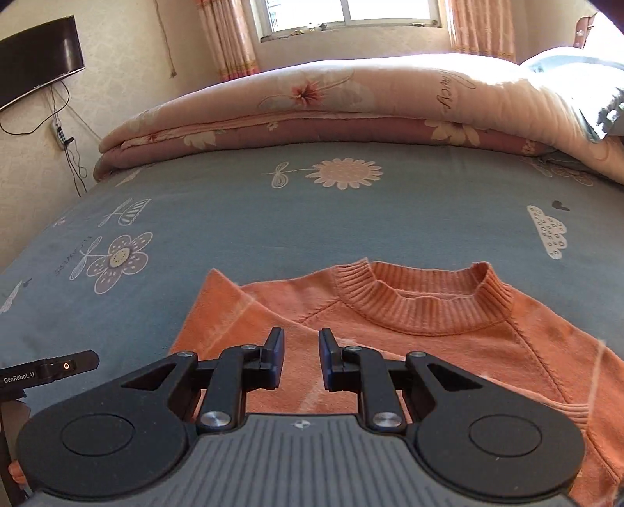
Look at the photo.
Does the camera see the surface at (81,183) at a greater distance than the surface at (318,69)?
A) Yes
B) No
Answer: A) Yes
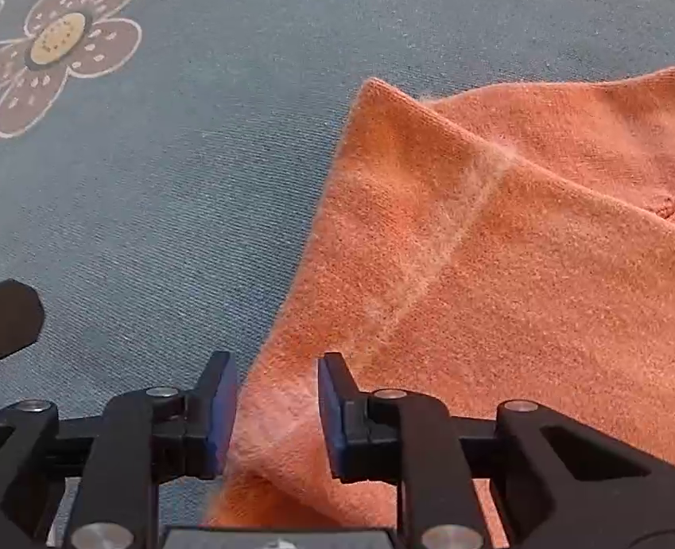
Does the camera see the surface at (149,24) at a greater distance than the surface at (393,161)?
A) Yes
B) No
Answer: A) Yes
